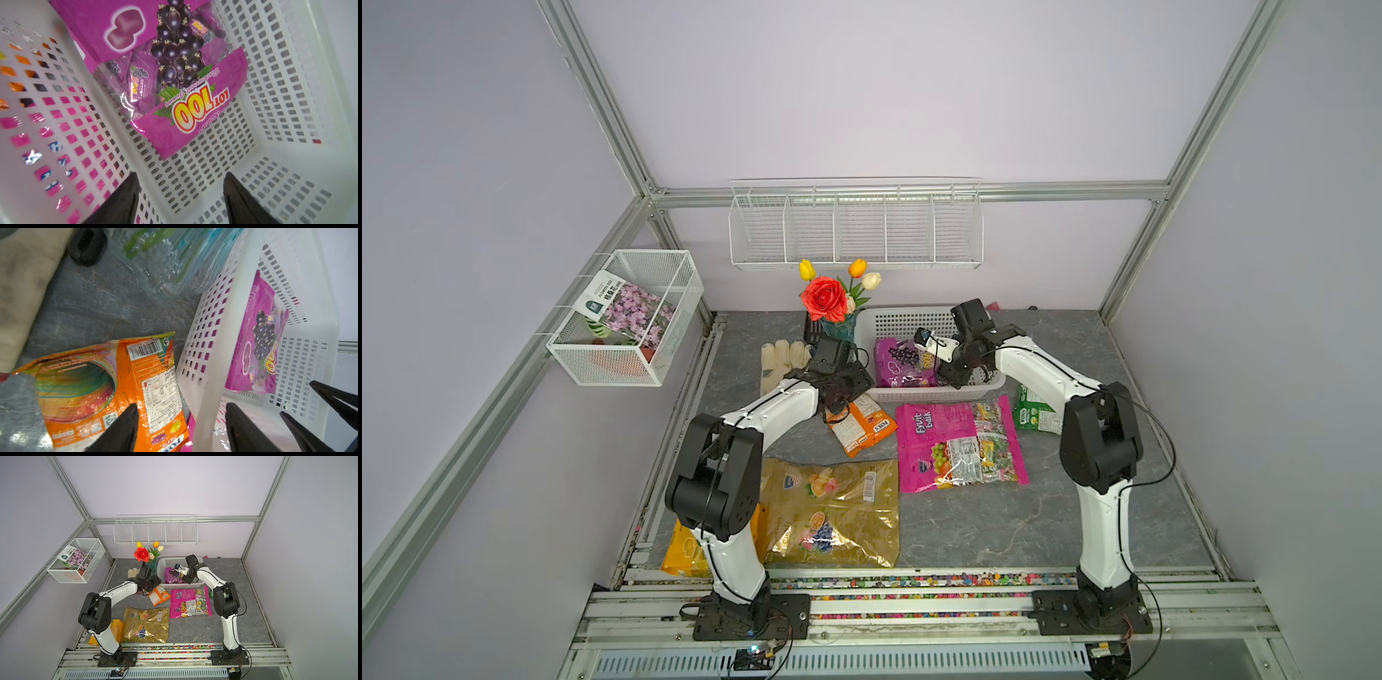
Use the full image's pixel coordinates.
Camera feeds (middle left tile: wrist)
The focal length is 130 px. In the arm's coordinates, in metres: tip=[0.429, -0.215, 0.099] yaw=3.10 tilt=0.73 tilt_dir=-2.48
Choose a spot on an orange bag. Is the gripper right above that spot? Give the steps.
Orange bag: pixel (124, 383)
Spot straight below the gripper: (180, 409)
Offset right in the image ≈ -0.030 m
Offset up in the image ≈ 0.010 m
Image right, in the arm's axes = (cos(yaw), sin(yaw)) = (cos(3.10), sin(3.10)) = (-0.999, 0.042)
Image up, in the arm's axes = (-sin(yaw), cos(yaw)) = (-0.042, -0.999)
Move = offset right × image right + offset up × image up = -0.030 × (-0.999, 0.042) + 0.010 × (-0.042, -0.999) = (0.030, -0.011) m
Target = tip + move = (0.429, -0.215) + (0.030, -0.011) = (0.459, -0.226) m
Distance to move = √(0.030² + (-0.011)²) = 0.032 m
Lined up (within 0.02 m)? 0.032 ≥ 0.02, so no
